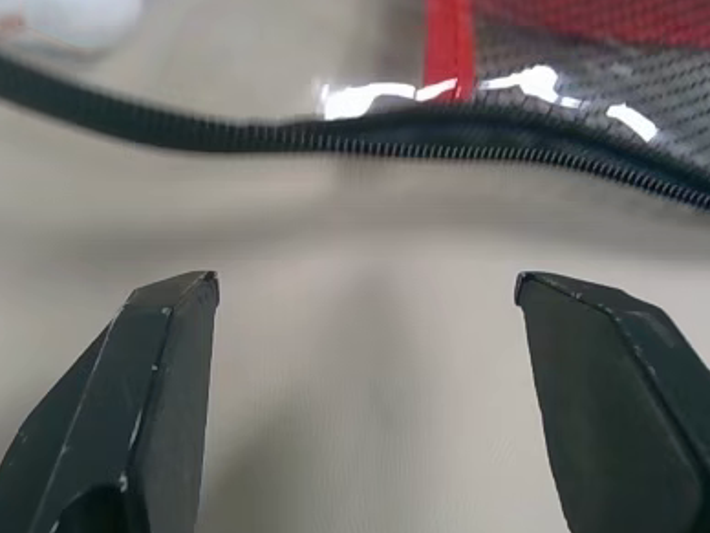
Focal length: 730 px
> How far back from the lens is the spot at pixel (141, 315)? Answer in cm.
7.8cm
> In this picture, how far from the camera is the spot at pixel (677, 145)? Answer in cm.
17.4cm
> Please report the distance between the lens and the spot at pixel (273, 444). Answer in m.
0.129m
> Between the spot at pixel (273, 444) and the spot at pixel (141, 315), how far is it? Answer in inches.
2.3in
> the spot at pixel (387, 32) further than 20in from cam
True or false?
false
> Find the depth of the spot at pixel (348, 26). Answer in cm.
19.2cm
